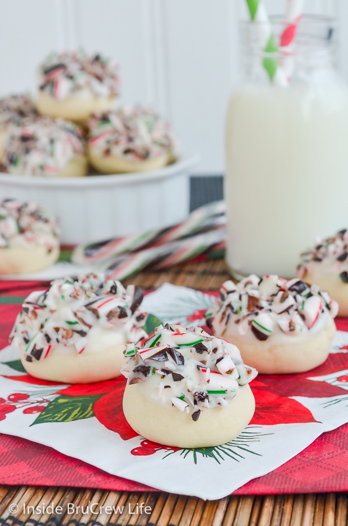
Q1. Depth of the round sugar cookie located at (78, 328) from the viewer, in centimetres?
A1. About 39.5 centimetres

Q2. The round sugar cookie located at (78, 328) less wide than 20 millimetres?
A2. No

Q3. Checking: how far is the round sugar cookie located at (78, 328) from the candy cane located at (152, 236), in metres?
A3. About 0.153 metres

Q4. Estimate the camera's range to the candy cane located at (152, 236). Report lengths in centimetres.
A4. About 54.1 centimetres

